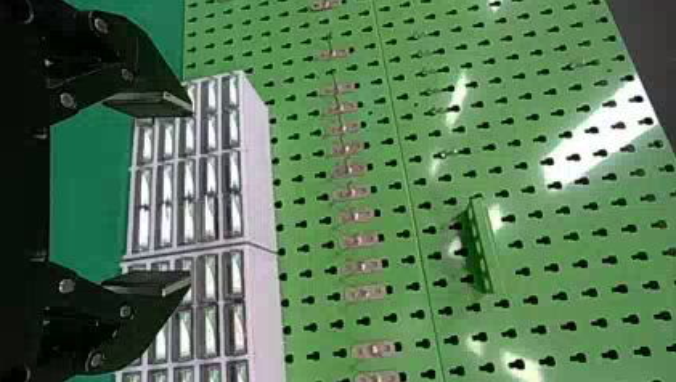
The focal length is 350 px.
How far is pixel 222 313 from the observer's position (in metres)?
0.519

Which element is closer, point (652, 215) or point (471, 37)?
point (652, 215)

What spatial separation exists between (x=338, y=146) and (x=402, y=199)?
7.06 inches

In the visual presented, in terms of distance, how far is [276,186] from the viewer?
0.748 metres

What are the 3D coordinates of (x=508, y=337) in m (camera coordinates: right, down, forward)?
(0.301, 0.260, 0.604)

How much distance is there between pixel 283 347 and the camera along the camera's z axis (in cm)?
63.6

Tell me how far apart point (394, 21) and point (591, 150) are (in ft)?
1.667

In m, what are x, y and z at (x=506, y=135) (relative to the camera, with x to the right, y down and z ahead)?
(0.342, -0.112, 0.699)

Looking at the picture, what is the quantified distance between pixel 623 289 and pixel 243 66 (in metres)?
0.916

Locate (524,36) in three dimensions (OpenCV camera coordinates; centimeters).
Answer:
(41.1, -34.2, 75.9)

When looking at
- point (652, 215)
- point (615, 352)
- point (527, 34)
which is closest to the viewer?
point (615, 352)

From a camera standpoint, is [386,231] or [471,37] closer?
[386,231]

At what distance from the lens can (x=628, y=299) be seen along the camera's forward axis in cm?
58.1

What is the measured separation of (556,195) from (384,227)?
1.083ft

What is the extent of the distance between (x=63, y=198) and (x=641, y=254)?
3.093 feet

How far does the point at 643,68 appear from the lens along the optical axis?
1632mm

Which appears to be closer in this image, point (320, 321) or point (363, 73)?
point (320, 321)

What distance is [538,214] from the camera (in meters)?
0.660

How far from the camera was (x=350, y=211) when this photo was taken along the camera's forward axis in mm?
701

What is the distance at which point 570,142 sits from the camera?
2.214ft

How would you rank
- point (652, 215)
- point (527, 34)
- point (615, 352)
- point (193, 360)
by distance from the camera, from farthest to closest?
point (527, 34), point (652, 215), point (615, 352), point (193, 360)

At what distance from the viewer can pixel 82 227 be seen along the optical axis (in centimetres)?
51.4

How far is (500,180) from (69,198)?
2.392 feet
